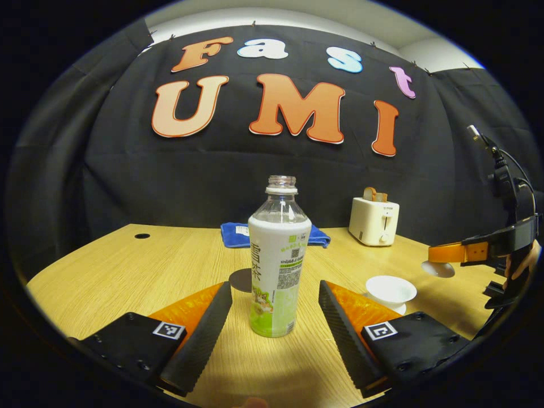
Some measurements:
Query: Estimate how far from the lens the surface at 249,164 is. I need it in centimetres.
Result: 57.2 cm
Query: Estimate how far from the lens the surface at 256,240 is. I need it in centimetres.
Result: 14.8 cm
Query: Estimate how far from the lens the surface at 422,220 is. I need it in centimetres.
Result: 64.5 cm
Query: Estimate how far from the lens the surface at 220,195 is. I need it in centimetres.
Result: 57.7 cm
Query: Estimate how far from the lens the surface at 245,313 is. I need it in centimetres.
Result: 20.4 cm
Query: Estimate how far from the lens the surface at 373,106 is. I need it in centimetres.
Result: 58.7 cm
